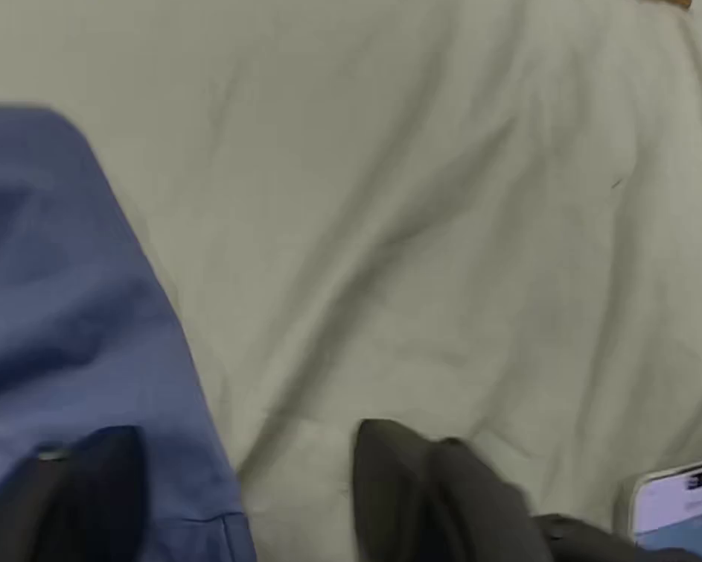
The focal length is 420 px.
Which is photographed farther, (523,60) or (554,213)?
(523,60)

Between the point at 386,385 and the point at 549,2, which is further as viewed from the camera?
the point at 549,2

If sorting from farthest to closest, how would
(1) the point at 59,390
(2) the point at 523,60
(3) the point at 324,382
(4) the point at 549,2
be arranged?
(4) the point at 549,2
(2) the point at 523,60
(1) the point at 59,390
(3) the point at 324,382

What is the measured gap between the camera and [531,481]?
11.7 centimetres

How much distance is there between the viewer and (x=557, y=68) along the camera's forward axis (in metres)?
0.207

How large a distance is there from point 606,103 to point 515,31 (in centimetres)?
7.0

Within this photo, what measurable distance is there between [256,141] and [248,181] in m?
0.021

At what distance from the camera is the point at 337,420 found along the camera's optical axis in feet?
0.398

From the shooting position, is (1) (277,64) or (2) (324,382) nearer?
(2) (324,382)

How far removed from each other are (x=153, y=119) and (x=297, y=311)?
0.379ft

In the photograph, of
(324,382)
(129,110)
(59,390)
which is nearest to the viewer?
(324,382)

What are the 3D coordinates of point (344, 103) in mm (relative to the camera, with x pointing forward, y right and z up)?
(179, -1, 79)

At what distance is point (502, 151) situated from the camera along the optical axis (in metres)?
0.172

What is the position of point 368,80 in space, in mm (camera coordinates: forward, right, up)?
(187, 12, 94)

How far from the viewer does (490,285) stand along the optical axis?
0.144m

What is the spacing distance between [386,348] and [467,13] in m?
0.216

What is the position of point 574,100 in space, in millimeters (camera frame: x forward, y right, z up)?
(195, 123, 90)

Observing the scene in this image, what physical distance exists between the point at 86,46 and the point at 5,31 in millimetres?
113

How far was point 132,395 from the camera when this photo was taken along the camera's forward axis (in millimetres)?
152

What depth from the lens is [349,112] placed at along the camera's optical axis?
17.6cm

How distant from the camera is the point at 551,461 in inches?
4.72

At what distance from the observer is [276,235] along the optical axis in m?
0.146

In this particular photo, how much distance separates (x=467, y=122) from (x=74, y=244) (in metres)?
0.171
